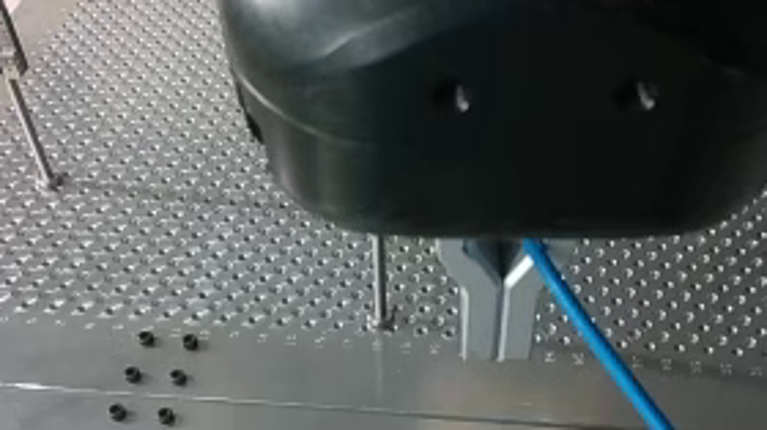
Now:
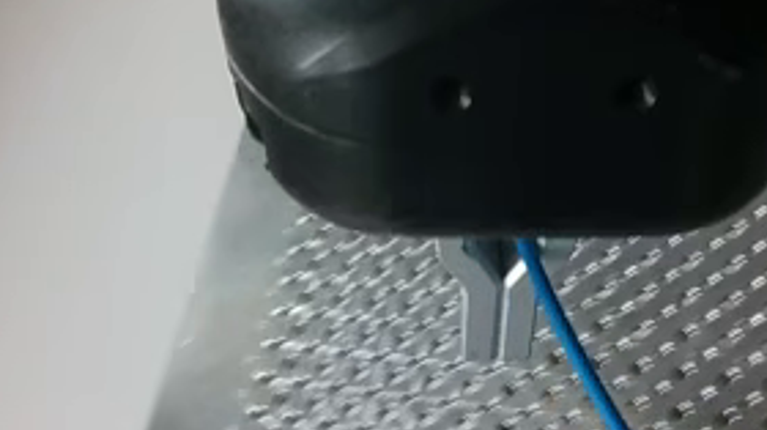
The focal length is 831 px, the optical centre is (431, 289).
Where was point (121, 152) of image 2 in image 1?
out of view
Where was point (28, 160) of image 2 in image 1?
out of view
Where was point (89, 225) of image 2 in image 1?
out of view
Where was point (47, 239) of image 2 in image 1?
out of view
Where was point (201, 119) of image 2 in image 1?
out of view
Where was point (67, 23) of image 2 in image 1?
out of view
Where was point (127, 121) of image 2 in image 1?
out of view
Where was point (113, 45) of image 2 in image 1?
out of view
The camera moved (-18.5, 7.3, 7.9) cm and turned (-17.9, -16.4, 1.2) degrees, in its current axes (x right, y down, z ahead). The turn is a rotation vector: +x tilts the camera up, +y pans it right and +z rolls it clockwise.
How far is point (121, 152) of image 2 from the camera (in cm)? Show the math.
Same point in image 1: out of view, so can't triangulate
Estimated depth ≈ 54.4 cm
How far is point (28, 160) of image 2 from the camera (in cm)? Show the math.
Same point in image 1: out of view, so can't triangulate
Estimated depth ≈ 55.6 cm
